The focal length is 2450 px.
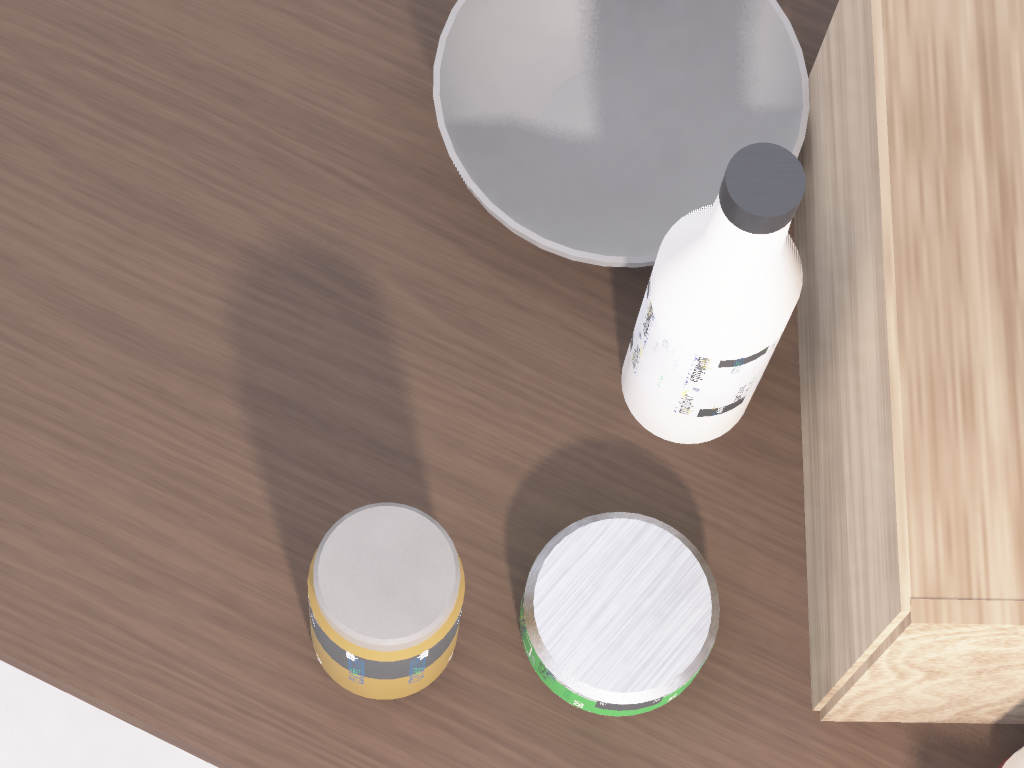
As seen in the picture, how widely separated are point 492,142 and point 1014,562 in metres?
0.353

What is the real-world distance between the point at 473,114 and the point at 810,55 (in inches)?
6.72

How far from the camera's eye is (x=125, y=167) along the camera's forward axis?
114.0 centimetres

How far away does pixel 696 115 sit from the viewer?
1.160 meters

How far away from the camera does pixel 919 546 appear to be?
908 mm

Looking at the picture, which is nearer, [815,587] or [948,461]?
[948,461]

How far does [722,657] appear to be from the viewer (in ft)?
3.547

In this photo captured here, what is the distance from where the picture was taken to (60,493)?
108.7cm

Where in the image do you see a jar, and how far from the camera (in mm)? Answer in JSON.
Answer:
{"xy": [385, 600], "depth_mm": 975}

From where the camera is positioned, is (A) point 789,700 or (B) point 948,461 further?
(A) point 789,700

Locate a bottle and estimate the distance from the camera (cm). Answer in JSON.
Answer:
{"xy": [717, 301], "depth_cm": 96.5}

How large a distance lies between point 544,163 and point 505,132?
0.077ft

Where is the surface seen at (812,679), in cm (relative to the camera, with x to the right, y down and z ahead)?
(13.2, 13.0, 107.6)

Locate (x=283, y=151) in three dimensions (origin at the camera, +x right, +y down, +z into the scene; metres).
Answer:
(-0.107, -0.109, 1.147)

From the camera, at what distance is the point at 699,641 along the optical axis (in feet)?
3.435

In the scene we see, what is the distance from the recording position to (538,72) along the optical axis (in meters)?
1.162

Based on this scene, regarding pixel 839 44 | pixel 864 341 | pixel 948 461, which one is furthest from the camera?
pixel 839 44

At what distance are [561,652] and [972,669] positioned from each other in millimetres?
176

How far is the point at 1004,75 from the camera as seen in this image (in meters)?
0.973
